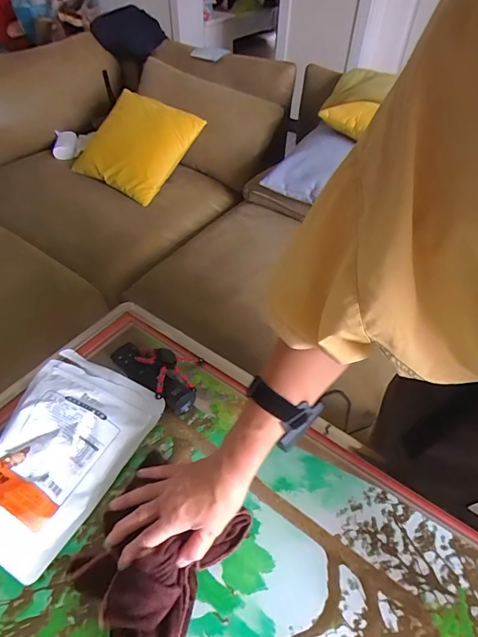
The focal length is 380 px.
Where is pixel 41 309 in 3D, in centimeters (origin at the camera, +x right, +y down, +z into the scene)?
(-65.5, -2.9, 127.3)

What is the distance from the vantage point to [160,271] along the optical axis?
4.296 feet

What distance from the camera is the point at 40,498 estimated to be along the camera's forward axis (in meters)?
0.43

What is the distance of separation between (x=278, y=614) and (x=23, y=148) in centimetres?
270.9

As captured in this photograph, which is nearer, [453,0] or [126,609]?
[453,0]

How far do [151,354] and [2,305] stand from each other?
88.9cm

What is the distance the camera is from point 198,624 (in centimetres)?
38.8

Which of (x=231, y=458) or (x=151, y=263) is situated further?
(x=151, y=263)

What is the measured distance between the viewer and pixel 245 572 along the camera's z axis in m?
0.42

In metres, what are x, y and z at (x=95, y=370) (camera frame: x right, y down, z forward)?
(-0.203, 0.074, 0.545)

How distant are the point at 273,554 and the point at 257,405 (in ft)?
0.61

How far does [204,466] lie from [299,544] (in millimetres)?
149

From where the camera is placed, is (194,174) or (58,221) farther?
(194,174)

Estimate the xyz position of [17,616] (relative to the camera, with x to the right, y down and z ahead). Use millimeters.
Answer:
(-224, 302, 389)

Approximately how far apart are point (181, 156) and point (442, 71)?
5.623 feet

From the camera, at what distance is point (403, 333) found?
275mm

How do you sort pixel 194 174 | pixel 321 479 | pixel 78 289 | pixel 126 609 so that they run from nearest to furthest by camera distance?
1. pixel 126 609
2. pixel 321 479
3. pixel 78 289
4. pixel 194 174

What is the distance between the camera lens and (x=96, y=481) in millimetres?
472

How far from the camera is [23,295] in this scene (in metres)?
1.21

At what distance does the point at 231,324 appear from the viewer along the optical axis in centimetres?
110.9

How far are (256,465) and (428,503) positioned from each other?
24.0cm

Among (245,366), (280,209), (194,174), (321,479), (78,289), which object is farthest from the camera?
(194,174)

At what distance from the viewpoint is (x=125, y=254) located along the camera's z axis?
143.4 cm
